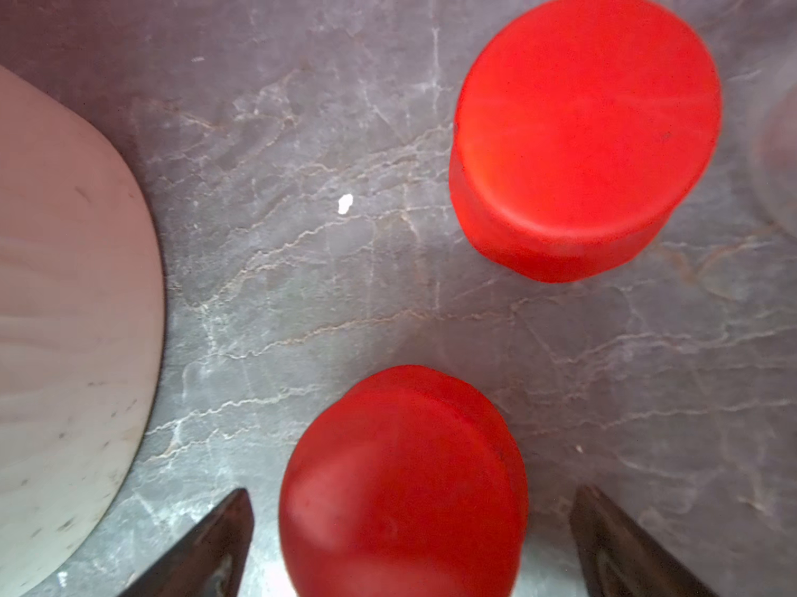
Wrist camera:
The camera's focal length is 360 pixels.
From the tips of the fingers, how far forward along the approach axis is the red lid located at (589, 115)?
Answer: 3.8cm.
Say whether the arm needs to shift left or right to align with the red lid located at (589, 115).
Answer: Right, that's it.
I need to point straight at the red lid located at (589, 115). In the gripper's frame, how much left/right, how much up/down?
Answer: Go 4.4cm right and 8.9cm up.
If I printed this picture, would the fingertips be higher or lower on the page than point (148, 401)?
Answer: In the picture, the fingertips appear lower than point (148, 401).
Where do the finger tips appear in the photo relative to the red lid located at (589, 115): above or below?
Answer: In the photo, the finger tips are below the red lid located at (589, 115).
